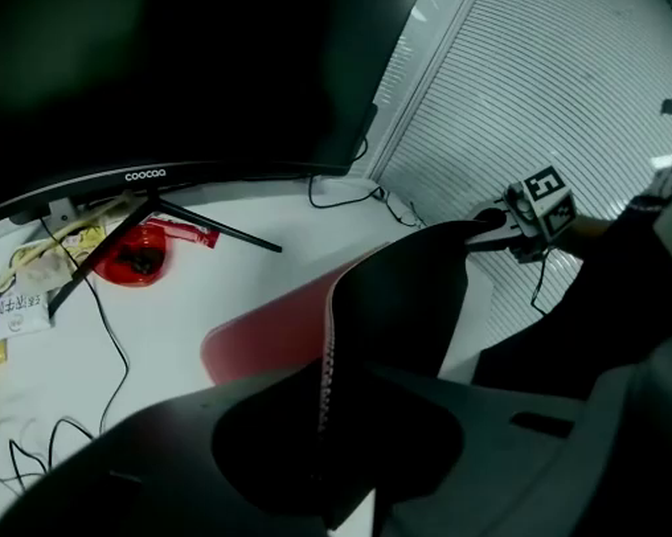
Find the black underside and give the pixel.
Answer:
(408,300)

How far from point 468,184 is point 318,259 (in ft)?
2.008

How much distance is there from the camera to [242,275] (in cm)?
25.0

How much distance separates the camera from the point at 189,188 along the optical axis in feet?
1.046

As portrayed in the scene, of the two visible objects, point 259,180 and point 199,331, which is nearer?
point 199,331

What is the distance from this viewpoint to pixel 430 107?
55.7 cm

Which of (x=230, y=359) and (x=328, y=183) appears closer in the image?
(x=230, y=359)

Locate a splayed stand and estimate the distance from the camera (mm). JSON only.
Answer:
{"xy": [150, 210], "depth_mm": 223}

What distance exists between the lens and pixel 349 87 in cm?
22.6

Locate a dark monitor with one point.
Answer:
(150, 44)

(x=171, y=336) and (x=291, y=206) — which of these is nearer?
(x=171, y=336)

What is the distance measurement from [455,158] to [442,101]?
21.0cm

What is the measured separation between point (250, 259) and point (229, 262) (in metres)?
0.031

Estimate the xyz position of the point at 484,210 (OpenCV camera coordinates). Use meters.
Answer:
(0.250, -0.094, 0.286)

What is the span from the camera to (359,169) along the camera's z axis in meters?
0.709

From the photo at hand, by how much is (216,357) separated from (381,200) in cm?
63.2

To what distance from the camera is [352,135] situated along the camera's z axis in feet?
0.976

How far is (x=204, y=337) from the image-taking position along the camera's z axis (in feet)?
0.590

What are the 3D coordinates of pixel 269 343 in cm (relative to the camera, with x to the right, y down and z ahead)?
(-7.3, 8.3, 20.6)

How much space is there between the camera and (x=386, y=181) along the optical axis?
771 millimetres
